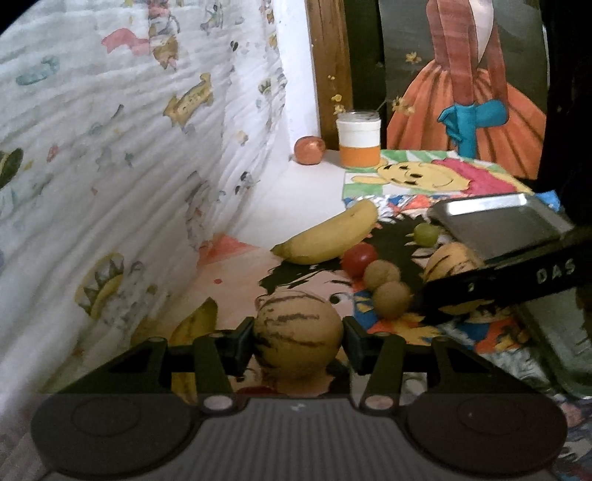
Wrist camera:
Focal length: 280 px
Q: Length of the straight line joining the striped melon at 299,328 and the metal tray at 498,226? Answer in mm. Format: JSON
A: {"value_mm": 301}
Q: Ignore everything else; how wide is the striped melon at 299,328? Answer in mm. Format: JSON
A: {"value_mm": 44}
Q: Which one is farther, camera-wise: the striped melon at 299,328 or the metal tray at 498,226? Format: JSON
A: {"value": "metal tray"}
